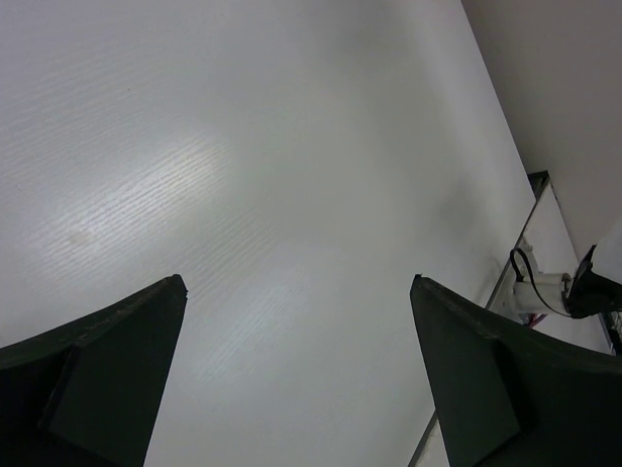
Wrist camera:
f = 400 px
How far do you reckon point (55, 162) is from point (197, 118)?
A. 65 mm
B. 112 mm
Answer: B
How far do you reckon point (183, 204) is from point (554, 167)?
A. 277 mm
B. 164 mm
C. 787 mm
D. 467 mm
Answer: C
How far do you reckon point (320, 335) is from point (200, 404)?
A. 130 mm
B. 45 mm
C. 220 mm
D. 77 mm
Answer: A
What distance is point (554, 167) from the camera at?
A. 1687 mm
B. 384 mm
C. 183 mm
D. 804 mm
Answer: D
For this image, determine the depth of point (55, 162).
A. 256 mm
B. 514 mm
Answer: A
